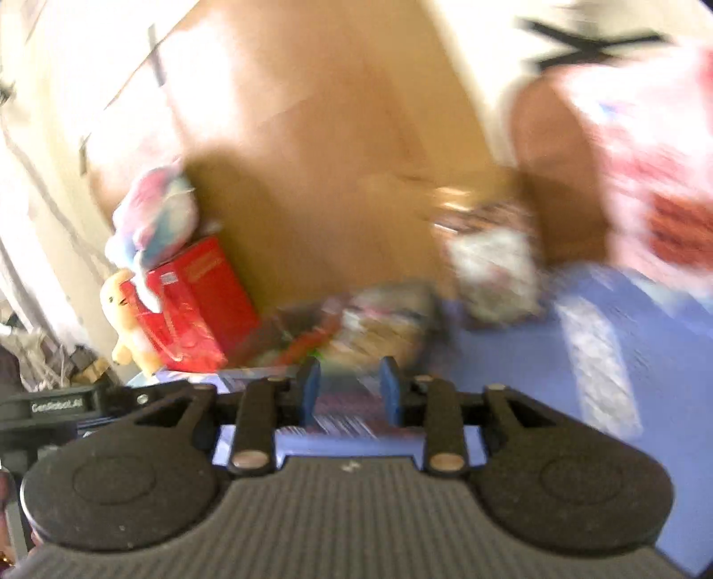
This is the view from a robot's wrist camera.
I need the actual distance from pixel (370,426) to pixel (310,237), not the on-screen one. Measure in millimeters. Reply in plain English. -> The 3D distance between pixel (370,426) and pixel (310,237) comes to 305 millimeters.
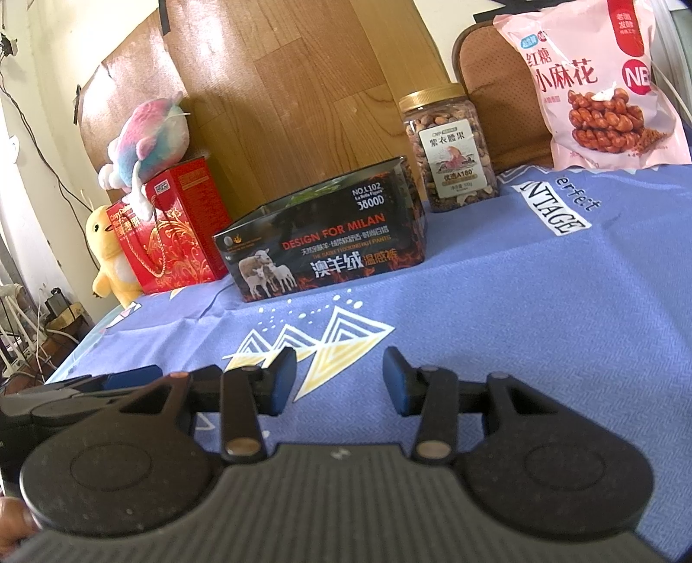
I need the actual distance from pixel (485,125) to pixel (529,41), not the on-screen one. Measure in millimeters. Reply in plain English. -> The 3D distance between pixel (485,125) and pixel (529,41) comes to 146 millimeters.
